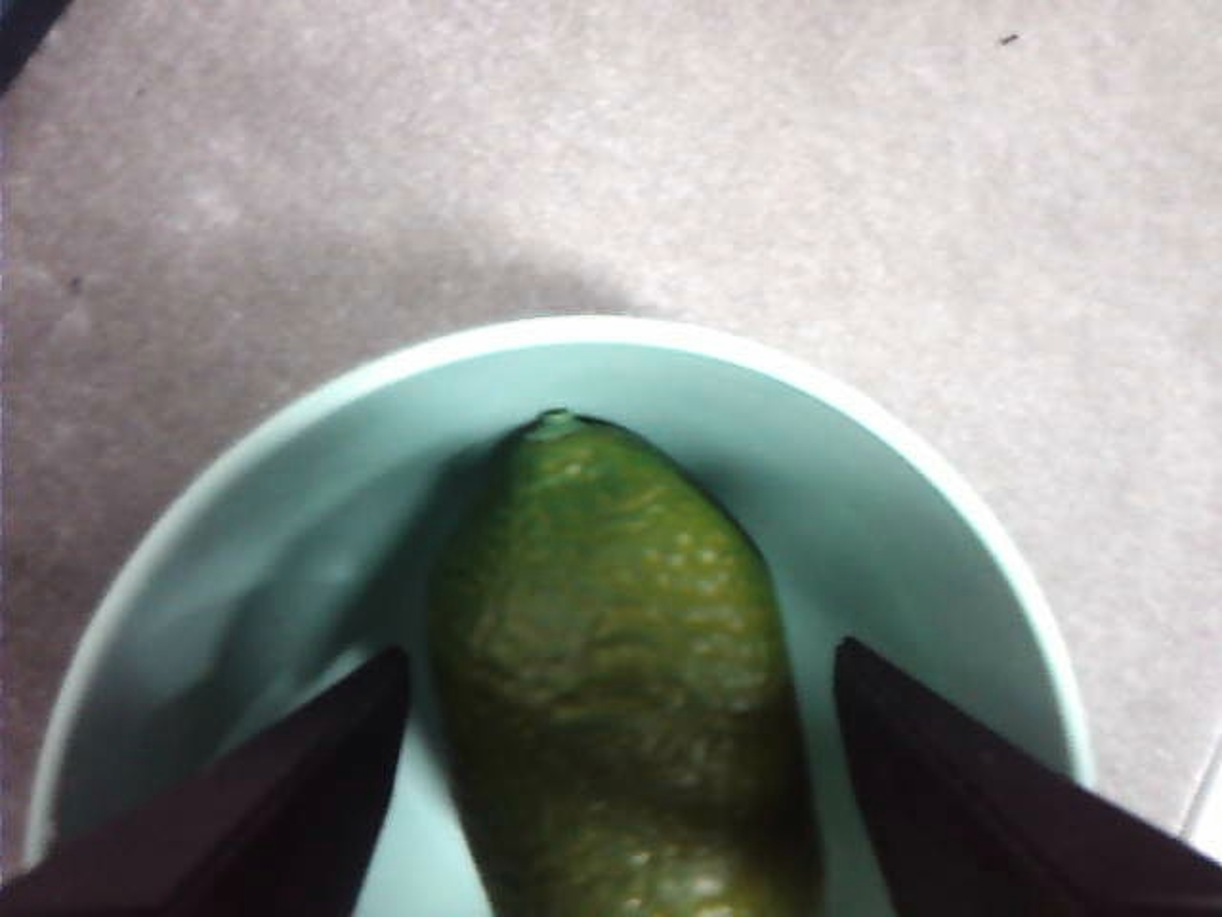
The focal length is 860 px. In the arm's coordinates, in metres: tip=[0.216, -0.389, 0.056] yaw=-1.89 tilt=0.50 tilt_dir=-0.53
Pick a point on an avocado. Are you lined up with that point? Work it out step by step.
Avocado: at (617, 660)
Spot straight below the gripper: (632, 668)
Gap right in the image ≈ -0.004 m
Gap up in the image ≈ 0.003 m
Image right, in the arm's axes = (cos(yaw), sin(yaw)) = (cos(-1.89), sin(-1.89)) = (-0.314, -0.949)
Image up, in the arm's axes = (-sin(yaw), cos(yaw)) = (0.949, -0.314)
Move = gap right × image right + gap up × image up = -0.004 × (-0.314, -0.949) + 0.003 × (0.949, -0.314) = (0.004, 0.003) m
New position = tip + move = (0.216, -0.389) + (0.004, 0.003) = (0.220, -0.386) m
Length of the move = √(0.004² + 0.003²) = 0.005 m
Lined up (within 0.02 m)? 0.005 < 0.02, so yes
